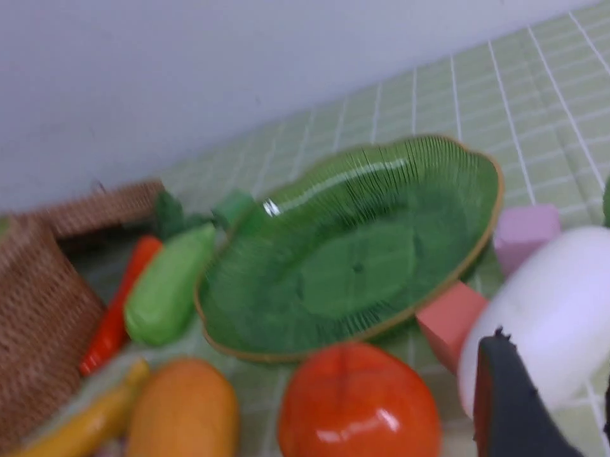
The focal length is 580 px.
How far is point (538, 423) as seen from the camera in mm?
79

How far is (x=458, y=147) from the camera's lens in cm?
45.6

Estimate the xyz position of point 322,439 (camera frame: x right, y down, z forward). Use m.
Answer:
(0.008, 0.099, 0.269)

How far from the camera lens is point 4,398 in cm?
46.3

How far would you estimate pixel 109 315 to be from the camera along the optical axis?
0.529 metres

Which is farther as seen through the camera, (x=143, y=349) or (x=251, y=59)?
(x=251, y=59)

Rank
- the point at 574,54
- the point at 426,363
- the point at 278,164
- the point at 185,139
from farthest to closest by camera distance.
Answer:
the point at 185,139 > the point at 278,164 > the point at 574,54 > the point at 426,363

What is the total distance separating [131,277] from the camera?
21.76 inches

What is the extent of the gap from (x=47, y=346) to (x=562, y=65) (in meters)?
0.546

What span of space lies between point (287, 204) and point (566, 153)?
0.780 ft

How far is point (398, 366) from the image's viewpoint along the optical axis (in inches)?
11.39

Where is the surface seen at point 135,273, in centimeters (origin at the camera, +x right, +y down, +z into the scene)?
(-16.0, 4.3, 55.5)

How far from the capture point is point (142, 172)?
911 mm

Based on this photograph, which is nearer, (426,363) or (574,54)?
(426,363)

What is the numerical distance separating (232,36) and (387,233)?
41.9cm

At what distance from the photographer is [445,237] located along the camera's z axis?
0.435 metres

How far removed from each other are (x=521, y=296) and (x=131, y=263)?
397mm

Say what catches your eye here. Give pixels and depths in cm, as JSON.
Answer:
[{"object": "radish", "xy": [560, 304], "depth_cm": 27.1}]
